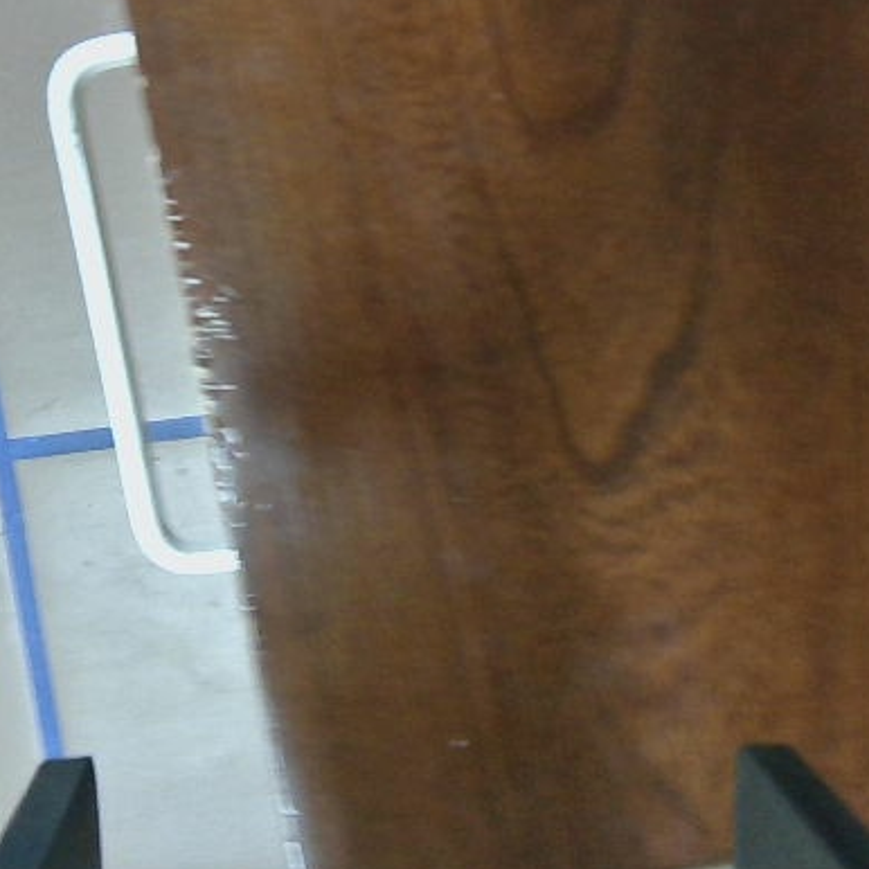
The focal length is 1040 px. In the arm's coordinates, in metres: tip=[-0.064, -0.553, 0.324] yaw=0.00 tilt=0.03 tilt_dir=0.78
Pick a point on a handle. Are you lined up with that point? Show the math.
Handle: pixel (100, 57)
Where the gripper would land: (369, 575)
Offset right in the picture ≈ -0.076 m
Offset up in the picture ≈ 0.147 m
Picture right, in the arm's axes = (cos(yaw), sin(yaw)) = (cos(0.00), sin(0.00)) = (1.000, 0.000)
Picture up, in the arm's axes = (-sin(yaw), cos(yaw)) = (0.000, 1.000)
Move = offset right × picture right + offset up × picture up = -0.076 × (1.000, 0.000) + 0.147 × (0.000, 1.000) = (-0.076, 0.147) m
New position = tip + move = (-0.064, -0.553) + (-0.076, 0.147) = (-0.140, -0.406) m
Length of the move = √((-0.076)² + 0.147²) = 0.165 m
Lined up (within 0.02 m)? 0.165 ≥ 0.02, so no
